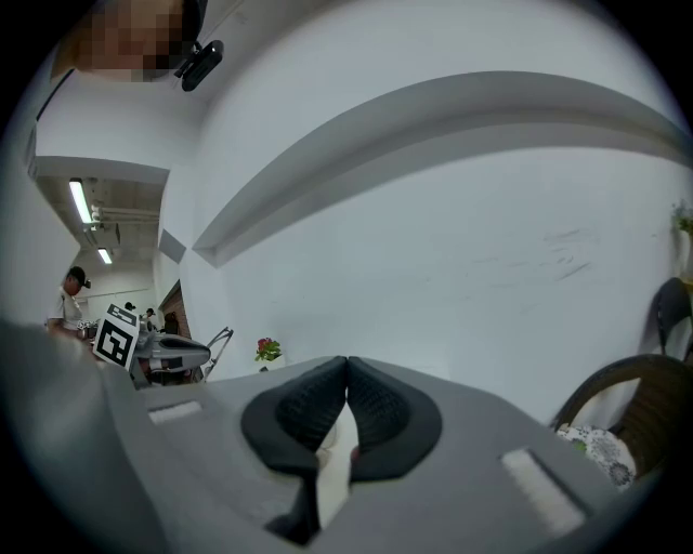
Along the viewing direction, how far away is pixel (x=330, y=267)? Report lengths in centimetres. Around 55.3 centimetres.
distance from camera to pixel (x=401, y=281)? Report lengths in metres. That's 0.457 metres.
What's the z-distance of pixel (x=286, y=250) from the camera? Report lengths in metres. It's roughly 0.640 metres from the lens.
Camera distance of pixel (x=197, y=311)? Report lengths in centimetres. Around 79.8 centimetres.
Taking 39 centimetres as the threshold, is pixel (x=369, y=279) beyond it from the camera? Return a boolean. true
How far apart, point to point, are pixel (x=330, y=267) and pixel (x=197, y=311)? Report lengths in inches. They're about 37.5 inches apart.
